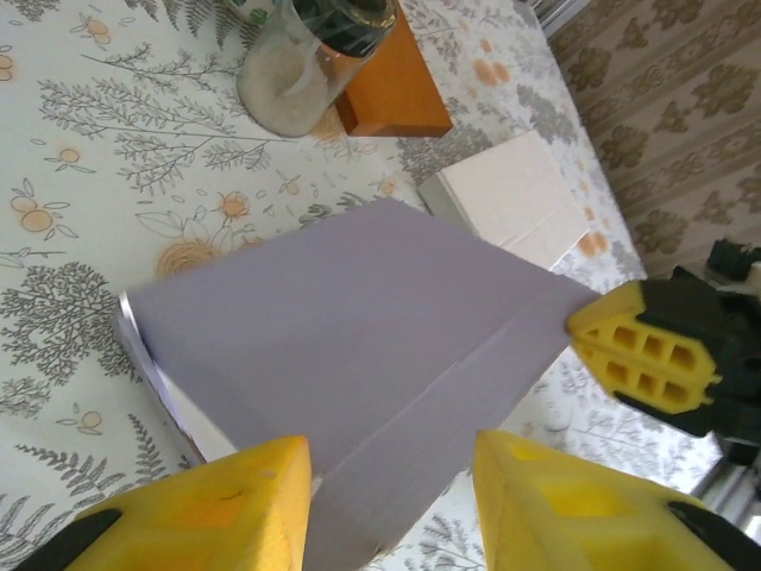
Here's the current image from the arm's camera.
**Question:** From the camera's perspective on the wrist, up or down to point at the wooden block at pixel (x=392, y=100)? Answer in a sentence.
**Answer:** The gripper, to aim squarely at the wooden block at pixel (x=392, y=100), must move in the image up.

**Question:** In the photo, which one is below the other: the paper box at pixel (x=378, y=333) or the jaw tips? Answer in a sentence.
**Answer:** The jaw tips appear below the paper box at pixel (x=378, y=333) in the photo.

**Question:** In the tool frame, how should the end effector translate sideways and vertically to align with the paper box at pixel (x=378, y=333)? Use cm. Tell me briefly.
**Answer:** Shift 0.5 centimeters left and 2.8 centimeters down.

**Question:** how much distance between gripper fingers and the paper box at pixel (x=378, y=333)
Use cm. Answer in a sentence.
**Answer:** From the fingertips, the distance to the paper box at pixel (x=378, y=333) comes to 9.7 centimeters.

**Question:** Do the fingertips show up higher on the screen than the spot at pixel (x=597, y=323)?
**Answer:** No.

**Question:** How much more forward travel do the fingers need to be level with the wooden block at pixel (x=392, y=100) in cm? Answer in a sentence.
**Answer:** Along where the gripper points, the separation between its tips and the wooden block at pixel (x=392, y=100) is 36.5 centimeters.

